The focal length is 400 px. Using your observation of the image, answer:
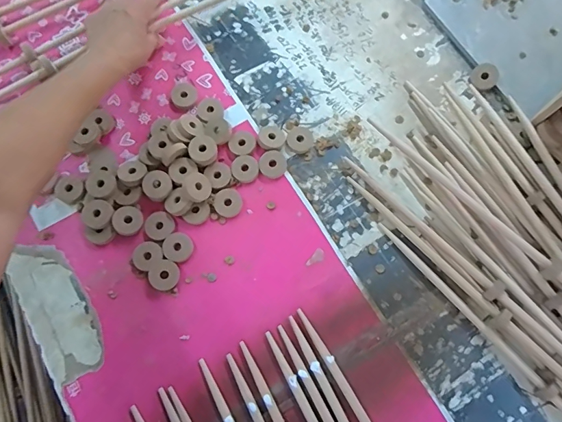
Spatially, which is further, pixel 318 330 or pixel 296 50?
pixel 296 50

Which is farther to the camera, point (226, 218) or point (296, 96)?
point (296, 96)

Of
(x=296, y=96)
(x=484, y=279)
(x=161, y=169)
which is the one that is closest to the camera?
(x=484, y=279)

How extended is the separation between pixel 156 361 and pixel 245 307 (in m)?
0.114

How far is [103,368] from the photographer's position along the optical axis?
1.459 feet

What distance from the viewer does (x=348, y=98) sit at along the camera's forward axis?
549 mm

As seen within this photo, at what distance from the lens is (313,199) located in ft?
1.659

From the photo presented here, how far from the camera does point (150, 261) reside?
1.544 feet

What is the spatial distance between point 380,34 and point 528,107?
224 mm

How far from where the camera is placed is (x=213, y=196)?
0.495 metres

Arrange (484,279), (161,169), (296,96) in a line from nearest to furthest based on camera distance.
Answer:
(484,279) → (161,169) → (296,96)

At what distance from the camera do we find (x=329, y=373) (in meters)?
0.443

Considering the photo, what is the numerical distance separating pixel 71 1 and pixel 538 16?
2.206ft

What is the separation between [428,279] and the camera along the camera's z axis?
1.586 feet

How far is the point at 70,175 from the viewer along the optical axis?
0.508m

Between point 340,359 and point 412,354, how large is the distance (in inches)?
3.31

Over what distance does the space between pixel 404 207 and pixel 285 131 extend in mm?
184

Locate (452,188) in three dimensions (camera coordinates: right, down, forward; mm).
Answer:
(219, -28, 508)

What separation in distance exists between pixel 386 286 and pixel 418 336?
0.217 feet

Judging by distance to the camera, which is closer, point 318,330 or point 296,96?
point 318,330

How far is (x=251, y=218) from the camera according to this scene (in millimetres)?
497

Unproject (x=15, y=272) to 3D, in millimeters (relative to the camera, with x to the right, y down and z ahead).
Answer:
(-315, 73, 472)

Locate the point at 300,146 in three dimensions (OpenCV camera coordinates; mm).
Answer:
(25, -85, 524)
